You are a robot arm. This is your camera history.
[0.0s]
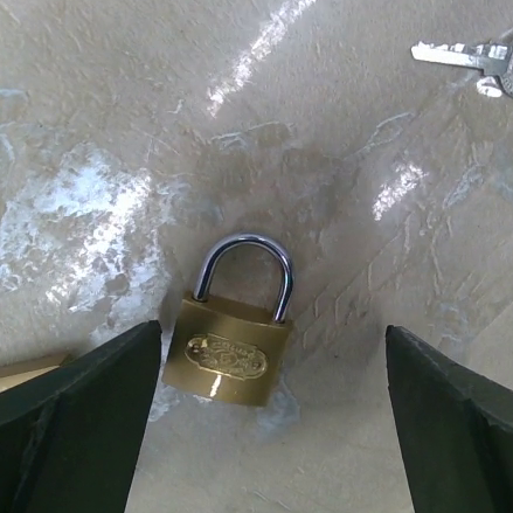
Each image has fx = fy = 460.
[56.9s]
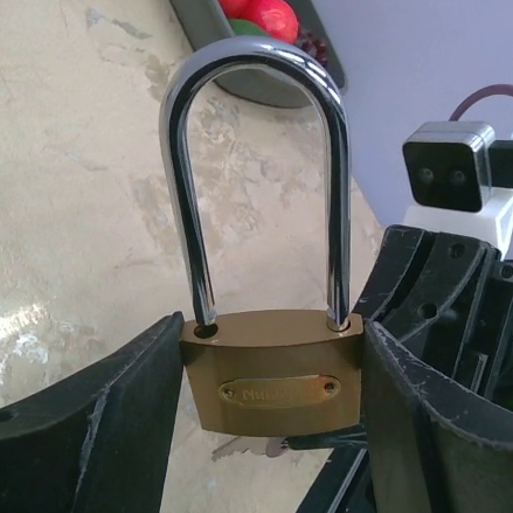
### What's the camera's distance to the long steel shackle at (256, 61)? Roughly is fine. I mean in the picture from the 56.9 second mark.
That's 0.10 metres.

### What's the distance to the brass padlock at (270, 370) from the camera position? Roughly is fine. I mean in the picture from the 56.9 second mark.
Its depth is about 0.14 metres.

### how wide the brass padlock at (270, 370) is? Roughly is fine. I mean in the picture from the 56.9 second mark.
Roughly 0.05 metres.

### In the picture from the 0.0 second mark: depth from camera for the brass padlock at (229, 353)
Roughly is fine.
Depth: 0.15 metres.

